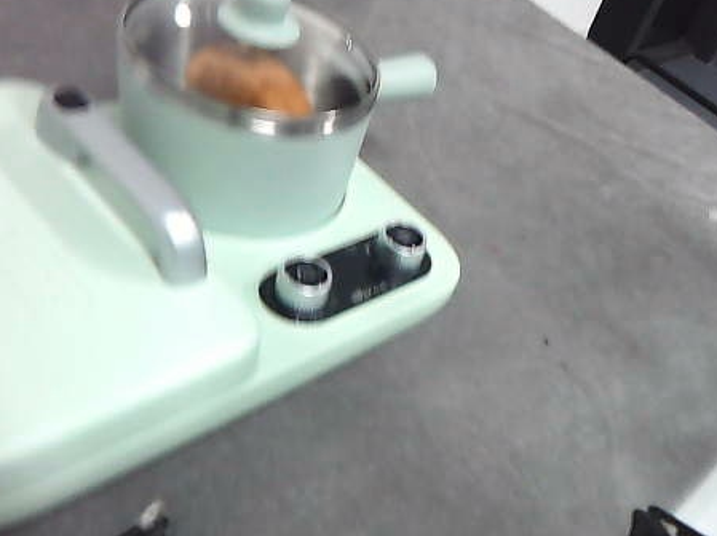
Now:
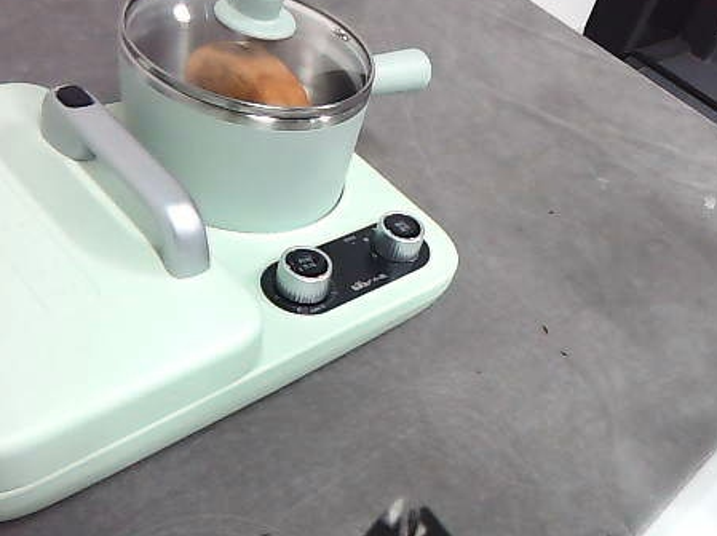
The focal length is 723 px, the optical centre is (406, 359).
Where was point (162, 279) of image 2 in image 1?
[157, 289]
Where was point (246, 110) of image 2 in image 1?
[248, 118]
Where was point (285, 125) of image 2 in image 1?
[287, 134]
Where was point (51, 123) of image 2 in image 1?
[47, 126]
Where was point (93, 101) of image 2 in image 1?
[89, 100]
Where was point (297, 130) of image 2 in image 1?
[300, 139]
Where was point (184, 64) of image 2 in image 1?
[184, 68]
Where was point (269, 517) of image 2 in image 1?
[261, 530]
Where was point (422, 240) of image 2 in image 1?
[424, 249]
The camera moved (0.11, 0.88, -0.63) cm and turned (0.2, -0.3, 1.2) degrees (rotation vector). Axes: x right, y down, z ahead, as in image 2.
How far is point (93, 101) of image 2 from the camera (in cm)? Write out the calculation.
Match in image 1: (89, 100)
Lens distortion: small
With the camera's turn undone = (89, 100) rotated by (-0.2, 0.3, -1.2) degrees = (89, 110)
Parallax in y = 110 - 101 = 9 px, too small to triangulate
Depth by eye: about 40.3 cm
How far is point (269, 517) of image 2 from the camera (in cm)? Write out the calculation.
Match in image 1: (261, 530)
Lens distortion: small
With the camera's turn undone = (261, 530) rotated by (-0.2, 0.3, -1.2) degrees = (268, 535)
Parallax in y = 535 - 517 = 18 px
Pixels from centre = 535 - 359 = 176 px
Depth = (focal length * move down - pixels from centre * move ahead) / parallax = (723 * 0.88 - 176 * (-0.63)) / 18 = (636.24 - (-110.88)) / 18 = 747.12 / 18 = 41.5 cm
